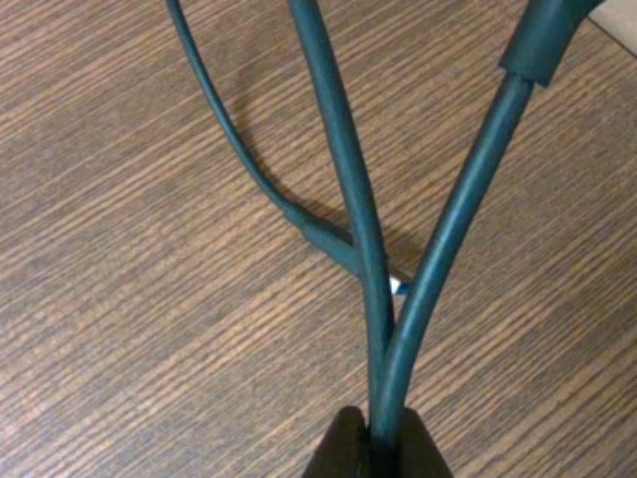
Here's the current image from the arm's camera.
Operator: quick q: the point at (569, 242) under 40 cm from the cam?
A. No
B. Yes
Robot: B.
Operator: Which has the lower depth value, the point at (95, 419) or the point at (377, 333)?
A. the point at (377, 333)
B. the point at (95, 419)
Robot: A.
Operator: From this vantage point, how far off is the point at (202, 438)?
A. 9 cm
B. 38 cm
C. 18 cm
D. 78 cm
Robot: C.
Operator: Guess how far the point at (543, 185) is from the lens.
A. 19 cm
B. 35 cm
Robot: A.
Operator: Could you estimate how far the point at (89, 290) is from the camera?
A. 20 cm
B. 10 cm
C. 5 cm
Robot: A.
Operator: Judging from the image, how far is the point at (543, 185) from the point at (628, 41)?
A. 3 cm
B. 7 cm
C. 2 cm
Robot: B.
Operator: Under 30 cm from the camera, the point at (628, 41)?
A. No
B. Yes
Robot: B.
